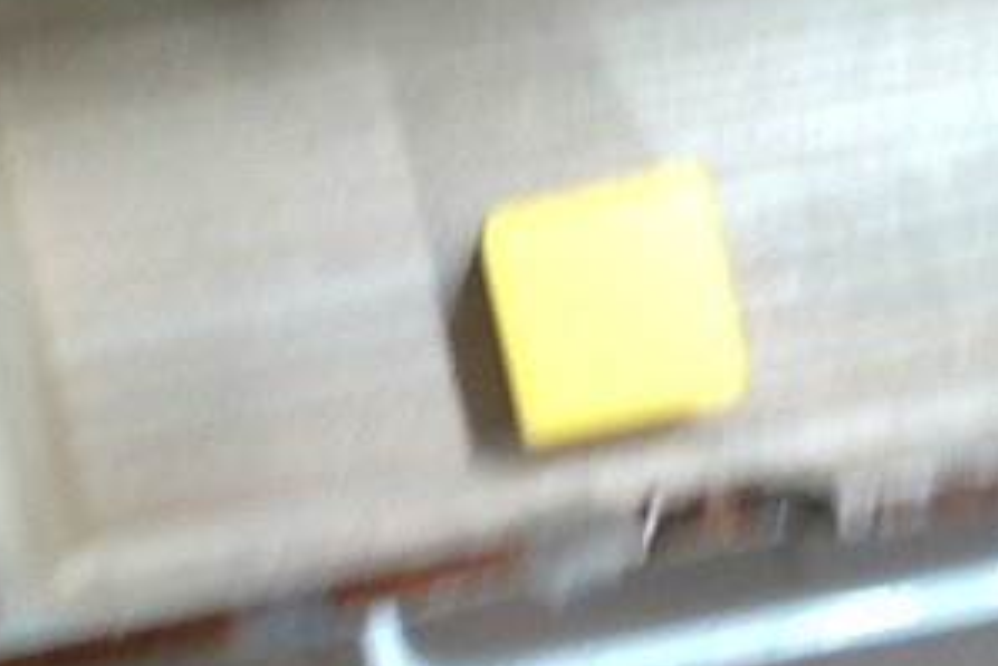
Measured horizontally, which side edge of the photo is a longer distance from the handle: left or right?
Left.
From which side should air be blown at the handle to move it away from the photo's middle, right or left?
Left.
